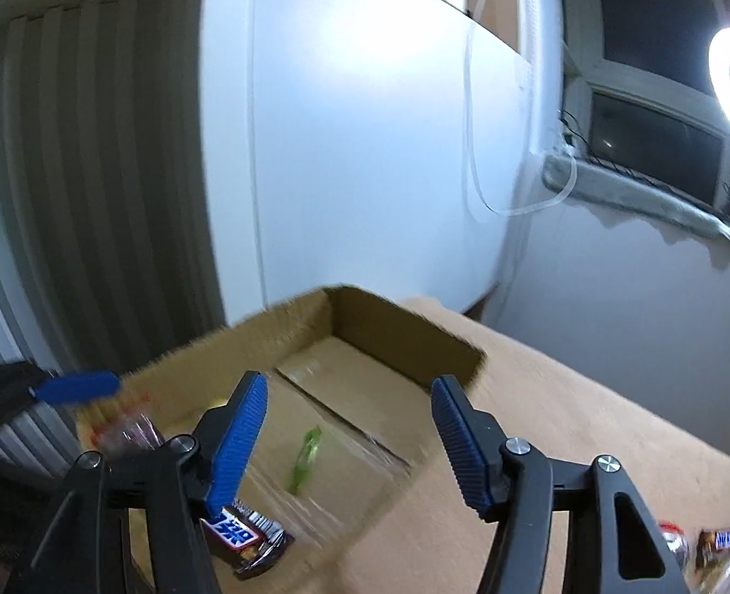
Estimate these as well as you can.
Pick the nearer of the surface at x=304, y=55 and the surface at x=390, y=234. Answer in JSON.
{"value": "surface at x=304, y=55"}
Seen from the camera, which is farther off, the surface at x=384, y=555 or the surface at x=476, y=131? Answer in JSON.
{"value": "surface at x=476, y=131"}
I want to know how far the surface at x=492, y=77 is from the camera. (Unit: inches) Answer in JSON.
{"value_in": 16.5}
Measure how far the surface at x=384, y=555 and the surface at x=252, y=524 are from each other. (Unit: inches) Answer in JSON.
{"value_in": 3.2}
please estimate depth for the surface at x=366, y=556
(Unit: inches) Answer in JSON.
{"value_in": 6.1}
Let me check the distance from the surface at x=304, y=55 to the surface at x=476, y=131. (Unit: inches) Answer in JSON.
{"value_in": 12.6}
